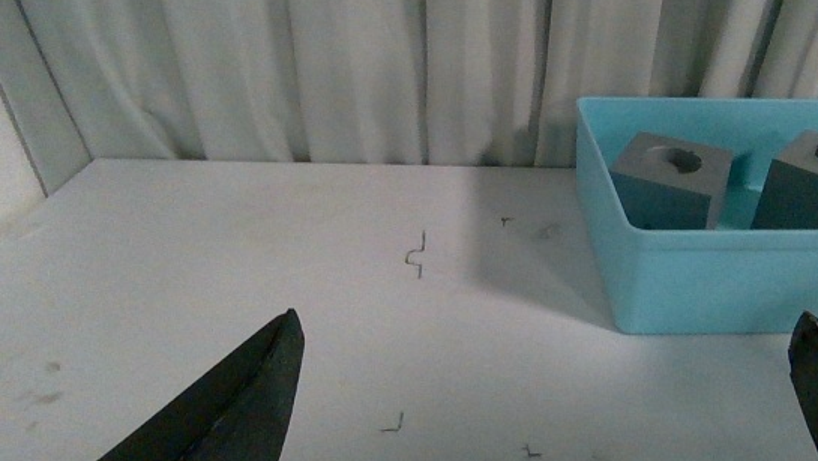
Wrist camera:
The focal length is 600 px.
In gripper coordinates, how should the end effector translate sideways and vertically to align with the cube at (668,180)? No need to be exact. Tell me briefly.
It's 147 mm right and 168 mm down.

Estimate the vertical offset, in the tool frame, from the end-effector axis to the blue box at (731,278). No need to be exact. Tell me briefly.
The gripper should go 194 mm down.

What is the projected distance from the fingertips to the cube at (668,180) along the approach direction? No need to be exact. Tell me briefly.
Estimated 354 mm.

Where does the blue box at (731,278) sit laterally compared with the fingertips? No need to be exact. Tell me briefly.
I'd say 169 mm right.

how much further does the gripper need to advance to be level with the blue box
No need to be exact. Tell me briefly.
I'd say 257 mm.

